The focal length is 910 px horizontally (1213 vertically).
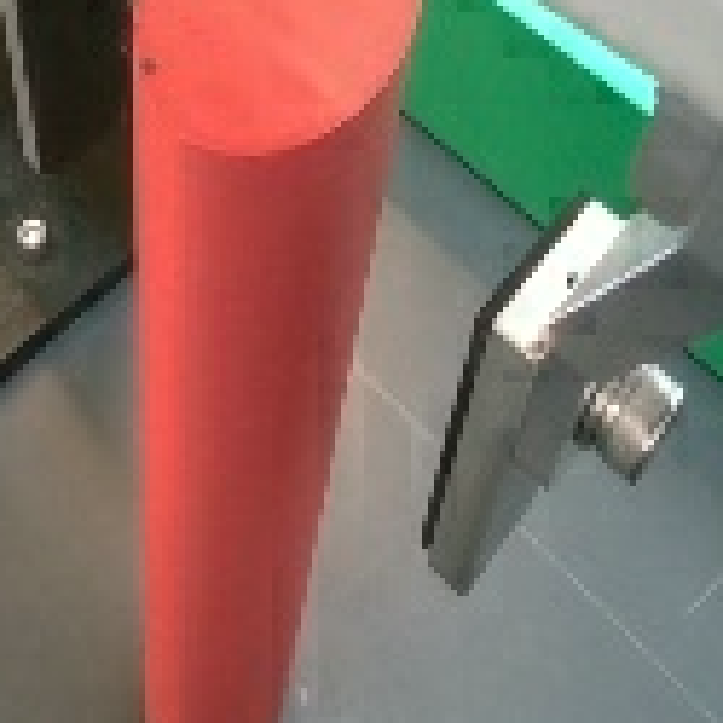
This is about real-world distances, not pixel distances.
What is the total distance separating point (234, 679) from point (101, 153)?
0.152 meters

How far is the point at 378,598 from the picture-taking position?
0.831ft

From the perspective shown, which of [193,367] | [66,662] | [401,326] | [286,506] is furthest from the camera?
[401,326]

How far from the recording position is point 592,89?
12.11 inches

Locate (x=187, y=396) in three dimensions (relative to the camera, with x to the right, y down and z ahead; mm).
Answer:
(-25, 4, 130)

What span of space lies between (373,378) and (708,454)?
105 millimetres

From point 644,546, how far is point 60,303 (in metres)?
0.186

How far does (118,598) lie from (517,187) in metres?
0.184

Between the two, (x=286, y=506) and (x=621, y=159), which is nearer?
(x=286, y=506)

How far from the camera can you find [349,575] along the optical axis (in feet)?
0.839

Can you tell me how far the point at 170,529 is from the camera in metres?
0.153

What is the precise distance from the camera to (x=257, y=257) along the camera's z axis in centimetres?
11.5

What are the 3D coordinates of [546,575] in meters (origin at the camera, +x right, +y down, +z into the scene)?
(0.052, 0.046, 0.267)

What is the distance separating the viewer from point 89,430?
264 mm

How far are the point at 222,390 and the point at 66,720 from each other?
125 mm

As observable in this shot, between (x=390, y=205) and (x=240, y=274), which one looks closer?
(x=240, y=274)

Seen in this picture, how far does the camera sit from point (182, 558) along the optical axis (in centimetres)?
15.6

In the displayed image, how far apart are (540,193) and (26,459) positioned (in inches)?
7.48

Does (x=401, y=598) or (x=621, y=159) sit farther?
(x=621, y=159)

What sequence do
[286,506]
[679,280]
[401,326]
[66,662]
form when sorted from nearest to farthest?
[679,280] < [286,506] < [66,662] < [401,326]

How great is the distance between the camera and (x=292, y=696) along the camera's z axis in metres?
0.234

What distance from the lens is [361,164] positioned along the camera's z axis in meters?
0.119

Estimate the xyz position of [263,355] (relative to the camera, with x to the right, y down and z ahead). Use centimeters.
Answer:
(-1.4, -0.1, 12.6)
